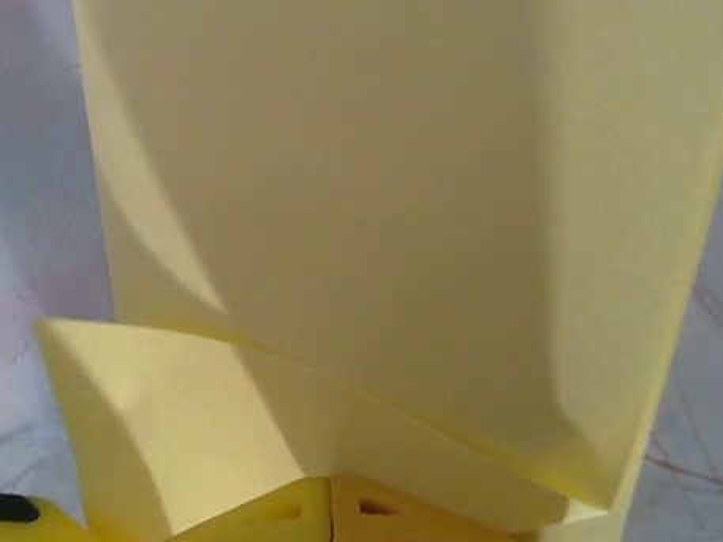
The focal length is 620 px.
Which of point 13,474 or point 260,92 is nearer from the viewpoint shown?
point 260,92

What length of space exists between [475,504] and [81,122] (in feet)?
0.307

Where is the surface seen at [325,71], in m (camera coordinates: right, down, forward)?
(-0.004, -0.023, 0.071)

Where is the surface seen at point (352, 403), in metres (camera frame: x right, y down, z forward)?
(-0.001, 0.018, 0.083)

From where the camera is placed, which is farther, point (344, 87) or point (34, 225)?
point (34, 225)

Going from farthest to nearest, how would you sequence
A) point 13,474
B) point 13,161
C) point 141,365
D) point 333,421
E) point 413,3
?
1. point 13,474
2. point 13,161
3. point 141,365
4. point 333,421
5. point 413,3

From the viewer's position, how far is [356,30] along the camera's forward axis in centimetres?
6.7

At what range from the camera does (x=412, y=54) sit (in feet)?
0.210

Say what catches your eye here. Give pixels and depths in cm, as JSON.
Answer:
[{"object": "paper", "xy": [408, 166], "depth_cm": 6.8}]

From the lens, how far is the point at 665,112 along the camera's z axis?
5.2 cm

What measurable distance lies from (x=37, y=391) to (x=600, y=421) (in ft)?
0.522

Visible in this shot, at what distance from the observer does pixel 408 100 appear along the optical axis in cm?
6.5

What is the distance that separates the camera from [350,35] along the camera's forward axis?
0.222 ft

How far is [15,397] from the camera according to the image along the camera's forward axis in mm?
185

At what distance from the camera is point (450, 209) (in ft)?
0.217

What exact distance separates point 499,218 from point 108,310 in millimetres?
93

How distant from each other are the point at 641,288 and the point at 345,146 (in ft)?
0.114

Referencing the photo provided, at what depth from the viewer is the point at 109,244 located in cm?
11.4
